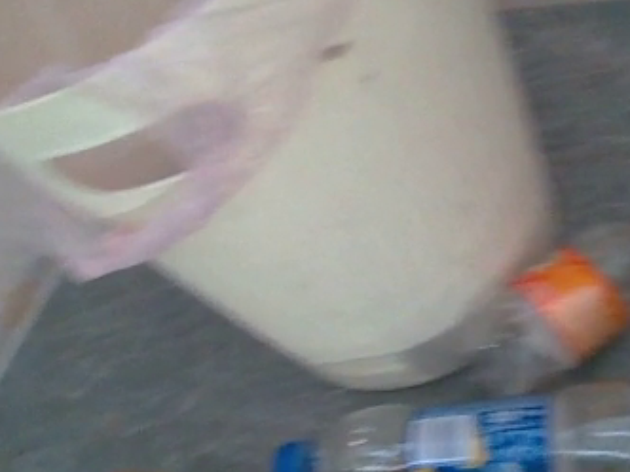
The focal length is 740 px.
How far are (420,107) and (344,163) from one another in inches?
1.69

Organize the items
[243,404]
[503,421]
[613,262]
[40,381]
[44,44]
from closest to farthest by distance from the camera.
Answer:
[503,421] → [613,262] → [44,44] → [243,404] → [40,381]

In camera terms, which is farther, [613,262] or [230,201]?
[613,262]

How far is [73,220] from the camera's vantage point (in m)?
0.35

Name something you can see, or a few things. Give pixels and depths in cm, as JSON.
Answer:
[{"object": "bin", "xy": [346, 196], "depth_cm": 31.9}, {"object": "blue-label bottle", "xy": [507, 452], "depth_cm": 36.0}]

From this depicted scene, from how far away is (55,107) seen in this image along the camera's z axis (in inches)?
10.66

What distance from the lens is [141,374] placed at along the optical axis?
2.014ft

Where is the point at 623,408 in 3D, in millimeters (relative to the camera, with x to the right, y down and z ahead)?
(153, 86, 351)

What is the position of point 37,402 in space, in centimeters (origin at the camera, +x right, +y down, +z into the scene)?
(-23.8, 14.5, 66.1)

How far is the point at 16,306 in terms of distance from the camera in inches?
31.95

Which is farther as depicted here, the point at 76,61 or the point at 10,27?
the point at 76,61

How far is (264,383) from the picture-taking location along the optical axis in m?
0.54

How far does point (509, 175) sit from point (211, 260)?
167 millimetres

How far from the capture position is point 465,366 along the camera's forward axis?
1.502ft

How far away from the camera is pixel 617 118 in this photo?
0.52m

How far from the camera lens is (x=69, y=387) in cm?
65.0

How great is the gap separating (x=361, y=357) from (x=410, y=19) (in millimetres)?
214

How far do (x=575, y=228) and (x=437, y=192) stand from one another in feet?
0.58
